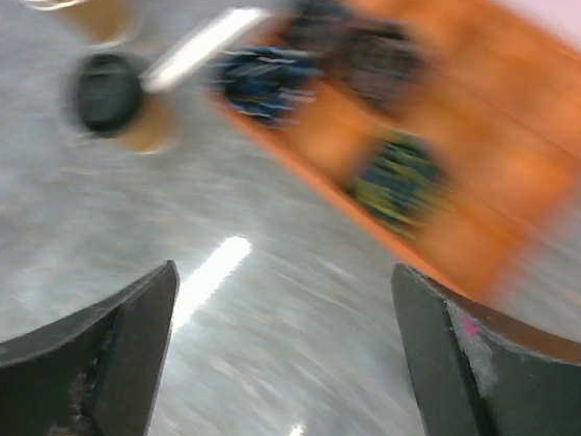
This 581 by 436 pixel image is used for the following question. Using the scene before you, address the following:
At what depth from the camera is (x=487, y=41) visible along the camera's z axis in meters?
0.434

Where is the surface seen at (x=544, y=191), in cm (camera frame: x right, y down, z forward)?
(25.6, -2.7, 40.7)

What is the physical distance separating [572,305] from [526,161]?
14.9 centimetres

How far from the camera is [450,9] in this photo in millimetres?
445

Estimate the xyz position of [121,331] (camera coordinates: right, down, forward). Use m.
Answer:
(-0.042, 0.028, 0.101)

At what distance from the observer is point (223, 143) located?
477 mm

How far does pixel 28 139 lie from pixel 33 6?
199mm

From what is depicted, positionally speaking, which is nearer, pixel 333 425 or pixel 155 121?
pixel 333 425

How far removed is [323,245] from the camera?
438mm

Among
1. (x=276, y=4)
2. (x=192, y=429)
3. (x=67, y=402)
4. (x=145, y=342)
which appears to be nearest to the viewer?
(x=67, y=402)

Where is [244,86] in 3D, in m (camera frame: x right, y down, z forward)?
(-0.049, -0.138, 0.427)

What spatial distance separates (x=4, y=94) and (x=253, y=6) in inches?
13.83

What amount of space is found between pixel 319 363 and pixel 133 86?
33.4 centimetres

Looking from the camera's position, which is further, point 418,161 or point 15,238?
point 15,238

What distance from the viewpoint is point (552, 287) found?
1.310 feet

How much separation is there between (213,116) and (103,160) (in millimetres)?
146

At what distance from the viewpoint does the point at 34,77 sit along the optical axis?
1.749 ft

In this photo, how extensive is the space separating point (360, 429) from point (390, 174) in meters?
0.251

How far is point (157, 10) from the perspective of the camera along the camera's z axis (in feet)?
1.732

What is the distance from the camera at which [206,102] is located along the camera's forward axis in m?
0.491

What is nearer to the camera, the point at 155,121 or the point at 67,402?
the point at 67,402

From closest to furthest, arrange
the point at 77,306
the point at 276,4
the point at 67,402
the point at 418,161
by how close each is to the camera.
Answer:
1. the point at 67,402
2. the point at 418,161
3. the point at 77,306
4. the point at 276,4

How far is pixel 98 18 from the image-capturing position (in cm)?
47.8
